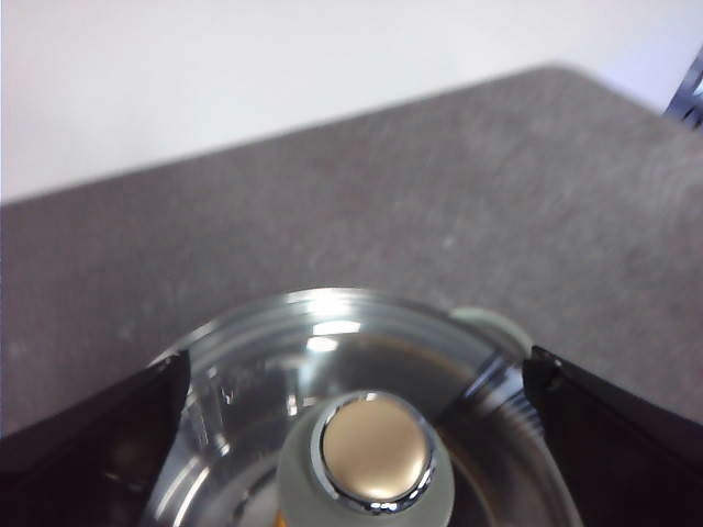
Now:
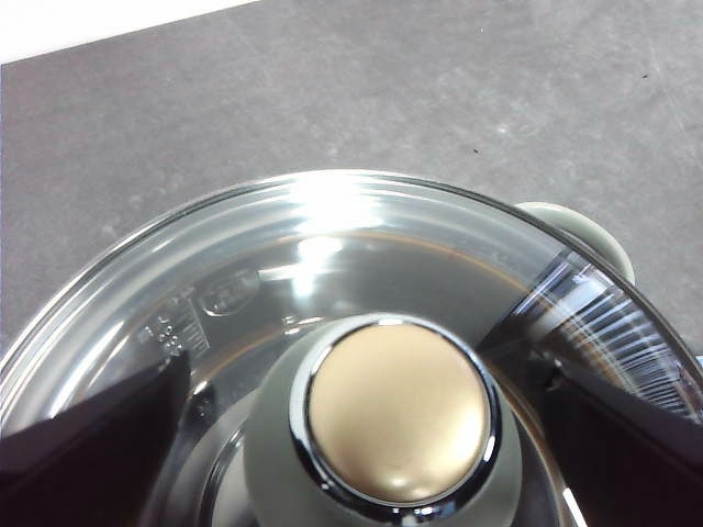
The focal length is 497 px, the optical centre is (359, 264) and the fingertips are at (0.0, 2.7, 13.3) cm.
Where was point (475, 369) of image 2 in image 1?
[421, 427]
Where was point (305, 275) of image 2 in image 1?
[306, 366]
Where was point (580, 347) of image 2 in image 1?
[513, 425]
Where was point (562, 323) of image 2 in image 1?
[500, 405]
